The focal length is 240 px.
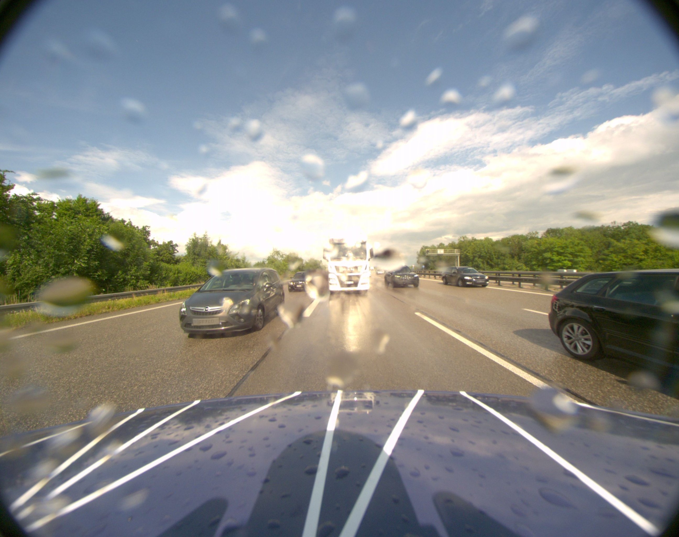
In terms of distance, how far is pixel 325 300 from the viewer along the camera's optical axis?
1269cm

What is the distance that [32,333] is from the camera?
7.52m

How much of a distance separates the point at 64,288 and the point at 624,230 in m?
129

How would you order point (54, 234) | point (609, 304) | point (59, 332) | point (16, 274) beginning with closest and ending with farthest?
point (609, 304) → point (59, 332) → point (16, 274) → point (54, 234)

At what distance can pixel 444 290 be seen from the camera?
1586 centimetres

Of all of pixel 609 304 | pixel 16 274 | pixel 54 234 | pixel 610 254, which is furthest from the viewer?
pixel 610 254

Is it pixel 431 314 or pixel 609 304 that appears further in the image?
pixel 431 314

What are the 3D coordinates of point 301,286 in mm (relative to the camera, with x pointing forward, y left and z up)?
(16373, 2699, -1055)

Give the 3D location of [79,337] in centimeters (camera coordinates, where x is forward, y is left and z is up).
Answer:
(662, 726, -184)

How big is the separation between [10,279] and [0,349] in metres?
7.22

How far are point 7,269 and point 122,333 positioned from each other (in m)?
9.26

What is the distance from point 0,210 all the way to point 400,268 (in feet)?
88.9

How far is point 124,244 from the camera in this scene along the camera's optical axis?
16462 millimetres

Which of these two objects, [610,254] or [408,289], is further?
[610,254]

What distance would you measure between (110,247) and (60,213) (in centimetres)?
698

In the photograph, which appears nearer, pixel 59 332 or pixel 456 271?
pixel 59 332

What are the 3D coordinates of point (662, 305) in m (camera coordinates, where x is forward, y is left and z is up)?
(2.97, -4.01, -0.43)

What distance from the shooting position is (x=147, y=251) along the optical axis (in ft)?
55.4

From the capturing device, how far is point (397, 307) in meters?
9.75

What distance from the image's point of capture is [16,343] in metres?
6.36

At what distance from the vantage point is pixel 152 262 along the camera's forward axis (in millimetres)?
16685

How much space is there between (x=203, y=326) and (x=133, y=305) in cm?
973

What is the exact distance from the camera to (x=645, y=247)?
4078 cm
